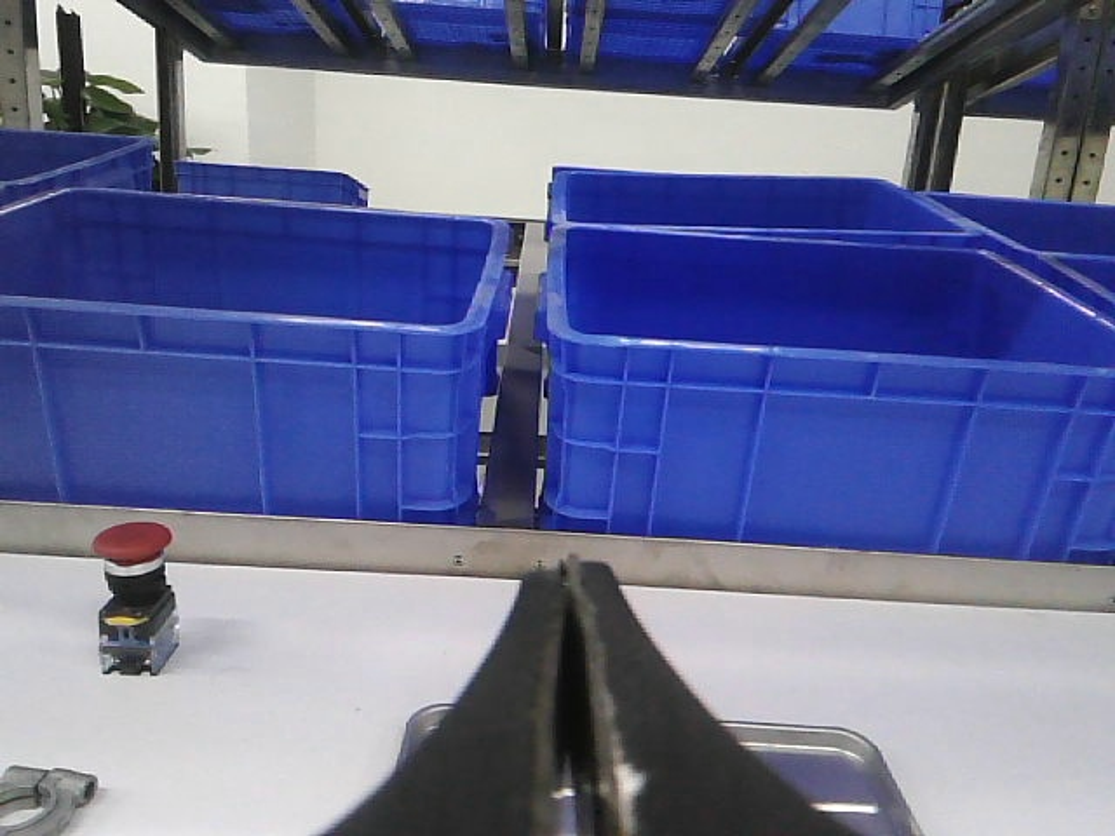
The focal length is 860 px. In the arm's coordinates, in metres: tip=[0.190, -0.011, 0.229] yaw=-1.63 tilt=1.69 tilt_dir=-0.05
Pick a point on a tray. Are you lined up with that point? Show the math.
Tray: at (830, 765)
Where the gripper would land if it went straight down: below the picture
Offset right in the picture ≈ 0.135 m
Offset up in the picture ≈ 0.264 m
Picture right, in the arm's axes = (cos(yaw), sin(yaw)) = (cos(-1.63), sin(-1.63)) = (-0.059, -0.998)
Picture up, in the arm's axes = (-sin(yaw), cos(yaw)) = (0.998, -0.059)
Move = offset right × picture right + offset up × picture up = 0.135 × (-0.059, -0.998) + 0.264 × (0.998, -0.059) = (0.256, -0.150) m
Goal = tip + move = (0.190, -0.011) + (0.256, -0.150) = (0.446, -0.161) m
Length of the move = √(0.256² + (-0.150)²) = 0.297 m
Lined up (within 0.02 m)? 0.297 ≥ 0.02, so no
